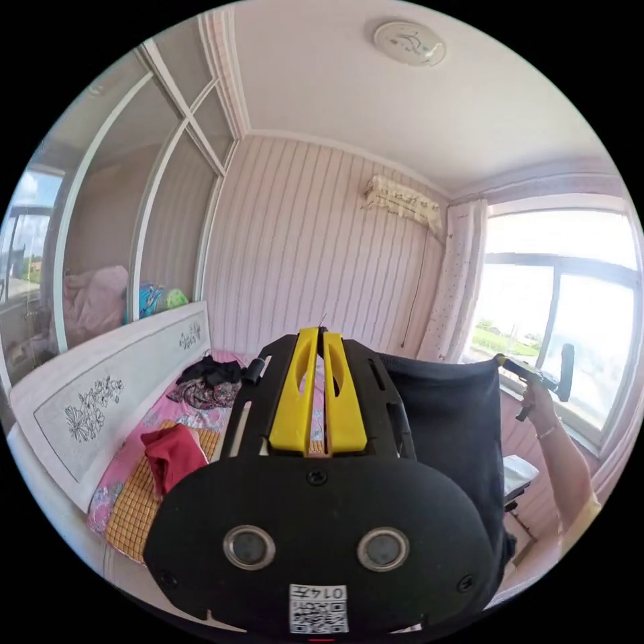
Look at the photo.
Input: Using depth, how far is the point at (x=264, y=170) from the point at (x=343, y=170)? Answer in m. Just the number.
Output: 1.07
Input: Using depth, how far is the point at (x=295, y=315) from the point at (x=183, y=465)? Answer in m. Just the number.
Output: 2.10
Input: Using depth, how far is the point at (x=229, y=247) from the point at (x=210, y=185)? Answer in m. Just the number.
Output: 0.88
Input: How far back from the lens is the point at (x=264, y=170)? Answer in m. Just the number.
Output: 1.86
